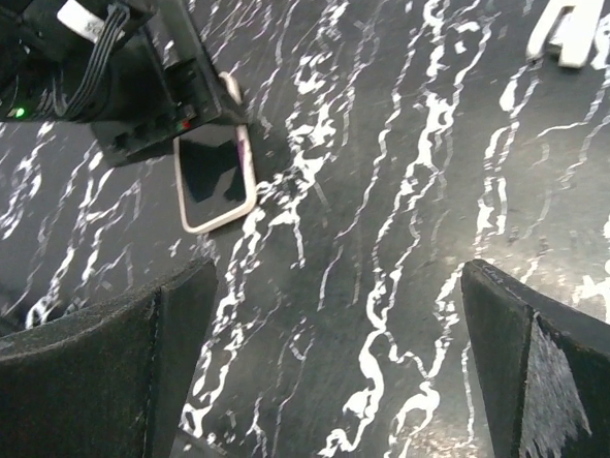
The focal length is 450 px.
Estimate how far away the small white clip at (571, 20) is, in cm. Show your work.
Physical size ≈ 3.9 cm
Edge pixels: (543, 12), (595, 27)
Apparent size = √((595 - 543)² + (27 - 12)²) = 54 px
Depth = focal length × physical size / apparent size = 450 × 3.9 / 54 = 32.5 cm
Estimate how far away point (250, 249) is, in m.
0.390
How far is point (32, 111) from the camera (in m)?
0.252
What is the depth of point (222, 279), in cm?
39.1
